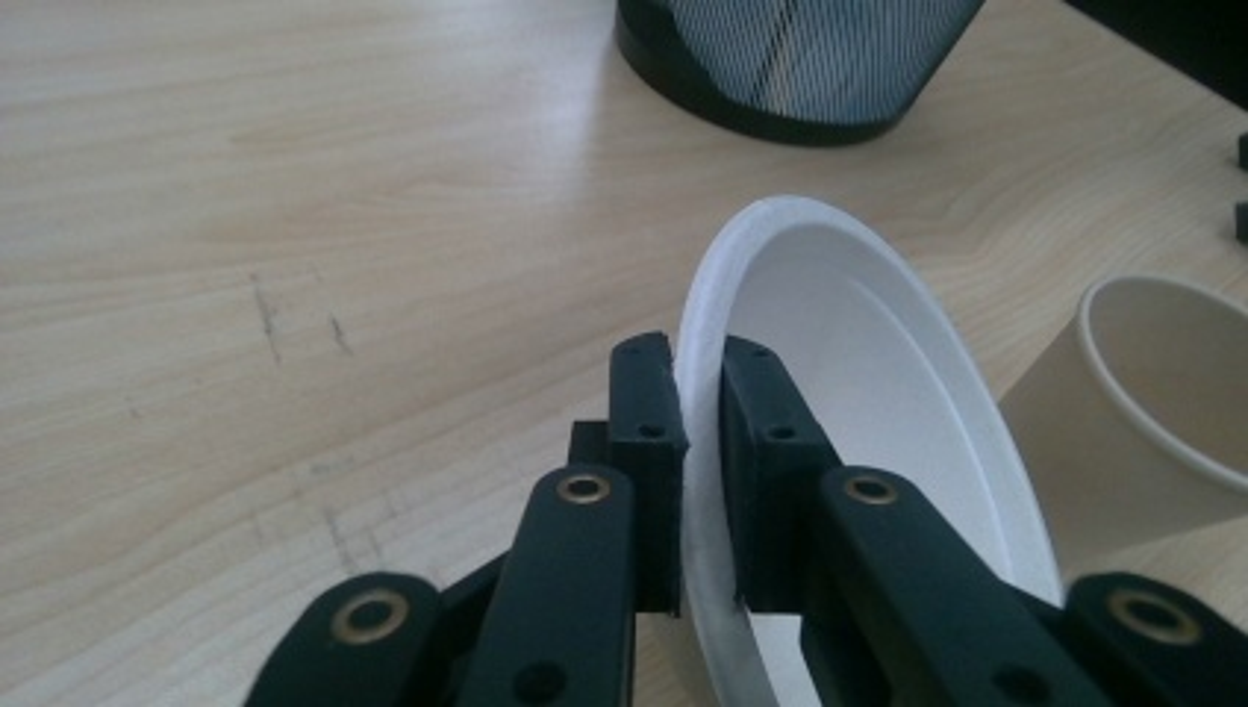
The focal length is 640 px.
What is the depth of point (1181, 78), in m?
0.49
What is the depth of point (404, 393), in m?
0.22
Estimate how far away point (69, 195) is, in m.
0.24
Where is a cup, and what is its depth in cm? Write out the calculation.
Pixel: (1125, 407)
Endpoints: (1099, 283), (1179, 532)
Span in the image = √((1179 - 1099)² + (532 - 283)²) = 262 px
Physical span ≈ 7.1 cm
Depth = focal length · physical span / span in the image = 640 · 7.1 / 262 = 17.3 cm
